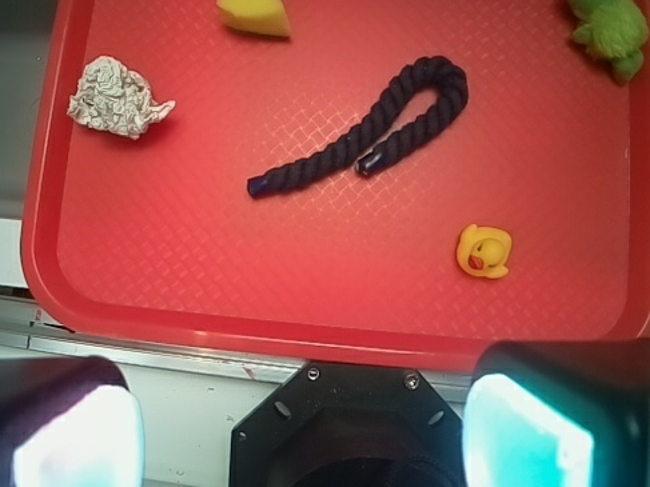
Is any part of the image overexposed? Yes, the glowing gripper tips
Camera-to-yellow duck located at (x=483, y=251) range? Approx. 27.6 cm
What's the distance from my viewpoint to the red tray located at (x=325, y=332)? Approx. 28.1 cm
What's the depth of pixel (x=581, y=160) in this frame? Approx. 30.0 cm
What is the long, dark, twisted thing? A piece of rope
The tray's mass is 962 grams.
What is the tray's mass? The tray's mass is 962 grams.
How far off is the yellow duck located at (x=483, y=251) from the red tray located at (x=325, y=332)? Approx. 11.0 cm
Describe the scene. A red tray with a textured surface holds a folded dark rope, a small yellow duck, a crumpled whitish ball, a yellow piece at the top edge and a fuzzy green object in the corner. Parts of a black gripper with bright, glowing tips are visible along the bottom.
